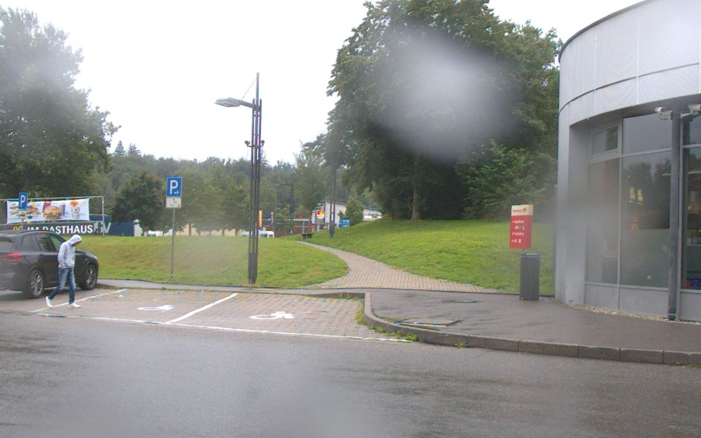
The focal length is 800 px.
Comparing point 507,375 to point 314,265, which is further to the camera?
point 314,265

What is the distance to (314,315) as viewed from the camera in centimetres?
1581

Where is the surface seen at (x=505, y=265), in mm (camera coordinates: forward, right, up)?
(27950, 5386, -1565)

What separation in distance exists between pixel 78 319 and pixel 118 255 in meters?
15.9

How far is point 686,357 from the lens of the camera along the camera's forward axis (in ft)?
32.4

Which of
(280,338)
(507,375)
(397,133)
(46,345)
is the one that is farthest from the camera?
(397,133)

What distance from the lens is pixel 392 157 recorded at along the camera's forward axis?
54.2 meters

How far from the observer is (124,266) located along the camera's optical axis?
29.0 meters

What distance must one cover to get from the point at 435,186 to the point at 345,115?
795 cm

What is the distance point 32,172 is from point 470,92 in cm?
2954

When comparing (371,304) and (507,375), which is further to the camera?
(371,304)

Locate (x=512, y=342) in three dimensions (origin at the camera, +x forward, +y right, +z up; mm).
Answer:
(10849, 2181, -1594)

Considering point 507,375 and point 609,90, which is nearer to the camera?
point 507,375

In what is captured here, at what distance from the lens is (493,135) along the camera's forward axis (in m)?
44.8

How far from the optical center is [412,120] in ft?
150

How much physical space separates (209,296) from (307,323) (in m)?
6.44

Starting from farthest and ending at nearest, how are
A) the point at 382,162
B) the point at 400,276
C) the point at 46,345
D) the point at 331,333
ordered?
the point at 382,162
the point at 400,276
the point at 331,333
the point at 46,345

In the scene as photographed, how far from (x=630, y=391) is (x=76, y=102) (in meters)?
52.4

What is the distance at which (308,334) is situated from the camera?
12.8 meters

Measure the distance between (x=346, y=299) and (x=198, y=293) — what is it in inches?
180

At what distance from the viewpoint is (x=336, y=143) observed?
4430cm

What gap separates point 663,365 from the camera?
31.9 ft

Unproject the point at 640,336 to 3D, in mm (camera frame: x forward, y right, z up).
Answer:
(11271, 4044, -1560)
